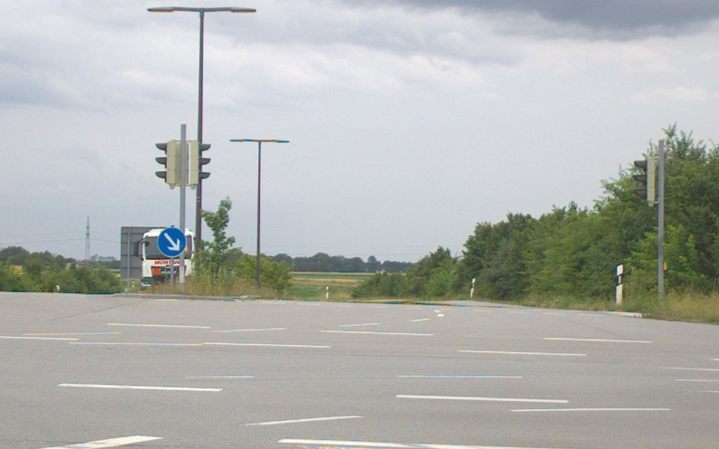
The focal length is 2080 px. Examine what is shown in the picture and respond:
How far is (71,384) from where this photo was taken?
18001 mm

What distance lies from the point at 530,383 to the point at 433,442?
207 inches

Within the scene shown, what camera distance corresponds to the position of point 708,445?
48.4 ft

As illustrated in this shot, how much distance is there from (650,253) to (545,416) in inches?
1497

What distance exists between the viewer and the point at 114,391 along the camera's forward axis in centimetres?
1763

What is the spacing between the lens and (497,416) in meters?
16.4

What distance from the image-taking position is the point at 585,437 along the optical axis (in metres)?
15.1

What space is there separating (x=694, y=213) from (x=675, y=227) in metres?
1.52

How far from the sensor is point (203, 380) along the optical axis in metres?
19.1

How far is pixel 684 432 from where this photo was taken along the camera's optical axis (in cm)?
1568

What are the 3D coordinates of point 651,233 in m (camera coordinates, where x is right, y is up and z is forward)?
(7.60, -0.25, 54.36)

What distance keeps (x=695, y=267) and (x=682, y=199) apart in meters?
4.82

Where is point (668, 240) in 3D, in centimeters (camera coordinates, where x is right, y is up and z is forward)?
(725, -38, 4901)

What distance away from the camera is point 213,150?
144ft

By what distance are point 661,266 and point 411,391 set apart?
3165 centimetres

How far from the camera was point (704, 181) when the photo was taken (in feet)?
163

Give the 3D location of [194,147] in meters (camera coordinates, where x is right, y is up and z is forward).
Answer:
(-3.48, 1.62, 43.94)
